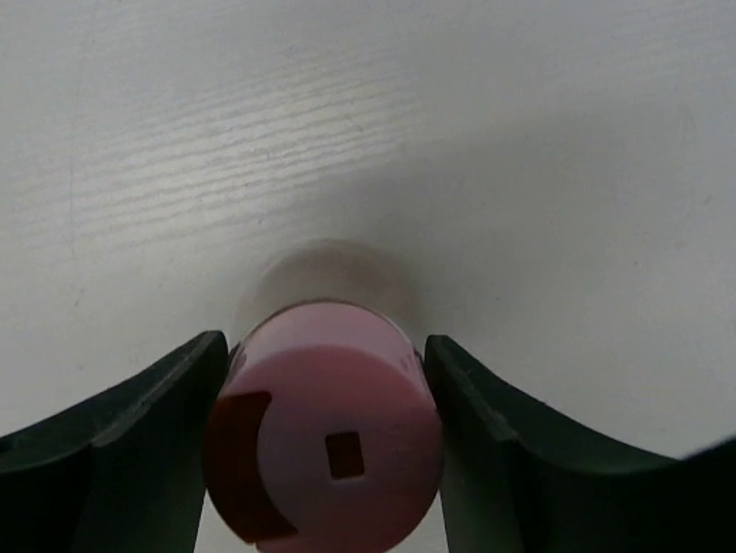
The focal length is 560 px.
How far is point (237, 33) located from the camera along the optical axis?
0.190 m

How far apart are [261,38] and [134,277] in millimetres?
96

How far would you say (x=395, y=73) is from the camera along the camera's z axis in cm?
19.6

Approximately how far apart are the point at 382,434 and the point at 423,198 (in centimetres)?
11.5

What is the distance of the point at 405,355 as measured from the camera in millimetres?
117

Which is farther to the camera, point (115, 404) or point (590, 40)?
point (590, 40)

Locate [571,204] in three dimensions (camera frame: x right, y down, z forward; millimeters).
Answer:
(74, -26, 207)

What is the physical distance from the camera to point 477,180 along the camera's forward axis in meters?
0.203

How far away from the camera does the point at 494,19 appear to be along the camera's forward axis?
0.195 metres

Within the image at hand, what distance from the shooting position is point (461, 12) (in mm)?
194

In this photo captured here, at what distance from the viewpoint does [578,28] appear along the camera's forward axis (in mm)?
197

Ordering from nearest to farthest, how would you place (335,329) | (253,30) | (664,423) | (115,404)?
(115,404), (335,329), (253,30), (664,423)

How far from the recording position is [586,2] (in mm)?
196

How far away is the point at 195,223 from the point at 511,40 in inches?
5.05

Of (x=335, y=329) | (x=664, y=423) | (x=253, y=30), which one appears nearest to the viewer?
(x=335, y=329)

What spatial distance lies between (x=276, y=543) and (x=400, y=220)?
12.5 centimetres

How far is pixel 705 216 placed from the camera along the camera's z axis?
0.691 feet

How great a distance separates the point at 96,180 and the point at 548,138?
0.162m

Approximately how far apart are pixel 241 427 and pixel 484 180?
13.5 cm

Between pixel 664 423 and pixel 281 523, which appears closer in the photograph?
pixel 281 523

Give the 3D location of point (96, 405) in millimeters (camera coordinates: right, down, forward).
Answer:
(-45, 22, 92)

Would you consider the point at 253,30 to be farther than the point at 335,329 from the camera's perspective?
Yes

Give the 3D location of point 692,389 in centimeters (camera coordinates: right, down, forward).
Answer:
(12.6, 4.4, 22.1)
